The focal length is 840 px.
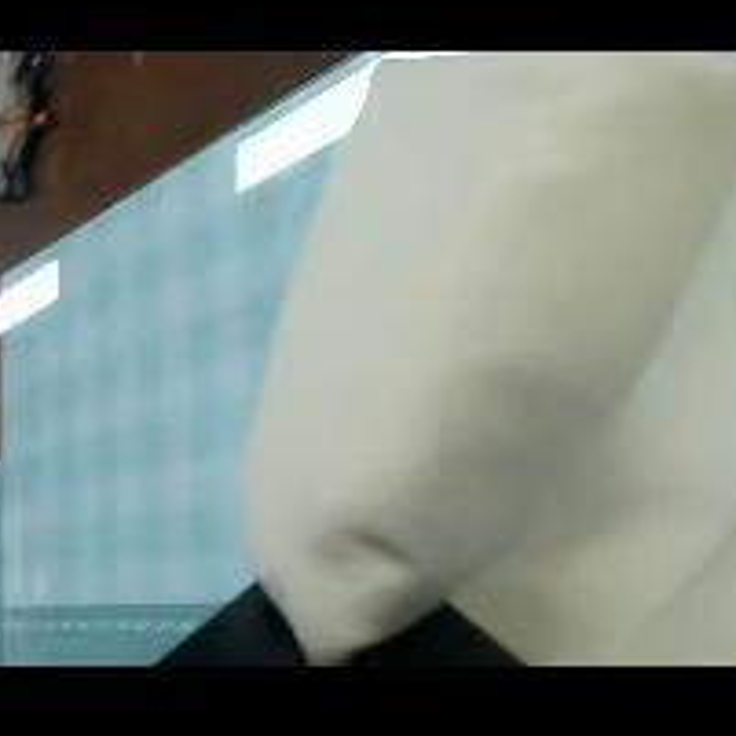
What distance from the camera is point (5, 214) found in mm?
2661

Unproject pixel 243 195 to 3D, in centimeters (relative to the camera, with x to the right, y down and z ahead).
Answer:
(-10.0, -13.8, 67.8)

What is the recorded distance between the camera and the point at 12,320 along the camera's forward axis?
93.8 centimetres

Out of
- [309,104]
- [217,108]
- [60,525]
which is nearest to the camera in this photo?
[309,104]

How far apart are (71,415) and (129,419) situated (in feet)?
0.36

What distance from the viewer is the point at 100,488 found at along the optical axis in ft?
2.61

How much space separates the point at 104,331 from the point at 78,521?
0.632 ft

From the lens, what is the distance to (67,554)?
832 millimetres

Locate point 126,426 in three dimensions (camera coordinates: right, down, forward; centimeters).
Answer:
(-22.6, 5.5, 77.3)

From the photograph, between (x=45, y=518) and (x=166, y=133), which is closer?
(x=45, y=518)

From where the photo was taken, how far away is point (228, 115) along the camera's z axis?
191.2 centimetres

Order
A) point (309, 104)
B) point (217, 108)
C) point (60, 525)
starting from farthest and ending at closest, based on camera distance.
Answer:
point (217, 108)
point (60, 525)
point (309, 104)

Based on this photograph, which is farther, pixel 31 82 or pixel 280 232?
pixel 31 82

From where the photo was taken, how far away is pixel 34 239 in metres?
2.52

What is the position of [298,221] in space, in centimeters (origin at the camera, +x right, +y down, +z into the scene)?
(-5.2, -10.9, 63.0)

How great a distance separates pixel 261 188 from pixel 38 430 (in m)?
0.41

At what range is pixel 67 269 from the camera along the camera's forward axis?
86.4 cm

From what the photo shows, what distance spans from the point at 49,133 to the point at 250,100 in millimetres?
952

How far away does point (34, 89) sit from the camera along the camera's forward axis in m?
2.57

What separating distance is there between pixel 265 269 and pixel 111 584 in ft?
1.14

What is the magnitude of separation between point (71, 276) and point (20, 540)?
29.7 cm

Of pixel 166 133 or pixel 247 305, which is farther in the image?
pixel 166 133

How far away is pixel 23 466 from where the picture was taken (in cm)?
90.3
